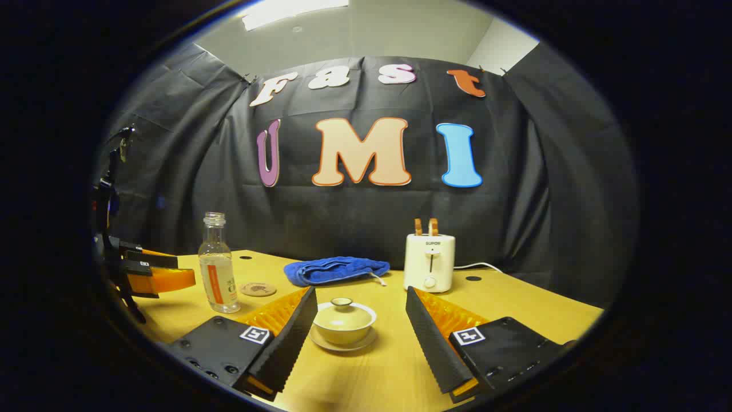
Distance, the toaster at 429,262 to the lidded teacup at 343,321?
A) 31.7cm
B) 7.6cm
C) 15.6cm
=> A)
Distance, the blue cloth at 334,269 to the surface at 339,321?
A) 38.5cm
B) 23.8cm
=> A)
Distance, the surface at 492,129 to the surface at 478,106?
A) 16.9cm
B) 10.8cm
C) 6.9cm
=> A)
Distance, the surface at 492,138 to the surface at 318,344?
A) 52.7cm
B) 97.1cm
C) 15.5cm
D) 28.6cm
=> B)
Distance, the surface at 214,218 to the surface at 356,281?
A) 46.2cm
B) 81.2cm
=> A)
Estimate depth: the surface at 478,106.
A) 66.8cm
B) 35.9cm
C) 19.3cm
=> A)
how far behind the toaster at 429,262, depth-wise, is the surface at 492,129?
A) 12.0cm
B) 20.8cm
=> B)
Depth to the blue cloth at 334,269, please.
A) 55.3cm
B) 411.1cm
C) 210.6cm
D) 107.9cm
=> A)
